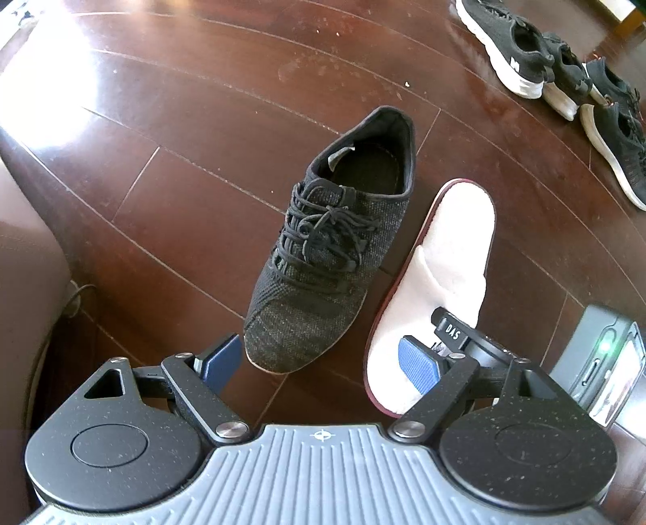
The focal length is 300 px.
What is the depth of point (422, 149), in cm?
34.3
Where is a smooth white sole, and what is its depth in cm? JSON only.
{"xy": [514, 82], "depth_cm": 33.1}
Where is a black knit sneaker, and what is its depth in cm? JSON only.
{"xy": [344, 215], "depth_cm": 23.3}
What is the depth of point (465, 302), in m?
0.292
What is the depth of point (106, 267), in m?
0.327
